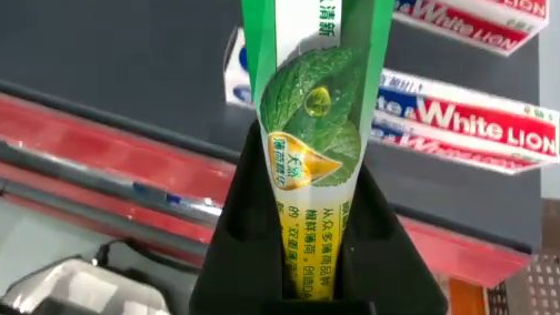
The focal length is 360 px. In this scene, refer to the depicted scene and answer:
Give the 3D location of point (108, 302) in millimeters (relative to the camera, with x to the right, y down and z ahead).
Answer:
(-444, 374, 943)

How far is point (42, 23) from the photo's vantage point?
27.2 centimetres

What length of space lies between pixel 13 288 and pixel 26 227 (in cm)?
16.1

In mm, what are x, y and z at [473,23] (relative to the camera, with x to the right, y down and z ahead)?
(146, -101, 273)

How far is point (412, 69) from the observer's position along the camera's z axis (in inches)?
10.90

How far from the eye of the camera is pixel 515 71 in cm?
28.9

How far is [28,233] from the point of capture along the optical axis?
101.6cm

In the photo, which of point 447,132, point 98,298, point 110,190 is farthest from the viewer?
point 98,298

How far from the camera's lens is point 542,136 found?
22.4 cm

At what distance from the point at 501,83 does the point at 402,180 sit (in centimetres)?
11.9

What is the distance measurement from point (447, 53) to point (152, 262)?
0.981m

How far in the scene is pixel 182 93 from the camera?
10.22 inches

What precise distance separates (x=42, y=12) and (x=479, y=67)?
346 mm

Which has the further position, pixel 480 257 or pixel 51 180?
pixel 51 180

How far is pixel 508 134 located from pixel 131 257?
1036 mm

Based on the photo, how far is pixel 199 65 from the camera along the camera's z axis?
26.8cm

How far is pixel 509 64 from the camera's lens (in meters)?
0.290

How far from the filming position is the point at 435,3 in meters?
0.264

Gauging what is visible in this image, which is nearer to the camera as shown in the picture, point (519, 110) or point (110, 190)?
point (519, 110)

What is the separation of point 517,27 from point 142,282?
3.414 ft

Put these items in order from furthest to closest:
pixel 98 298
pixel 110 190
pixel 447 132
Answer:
pixel 98 298
pixel 110 190
pixel 447 132

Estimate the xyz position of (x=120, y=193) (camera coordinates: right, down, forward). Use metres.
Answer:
(-0.264, 0.060, 0.597)

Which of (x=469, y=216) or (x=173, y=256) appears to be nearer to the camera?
(x=469, y=216)
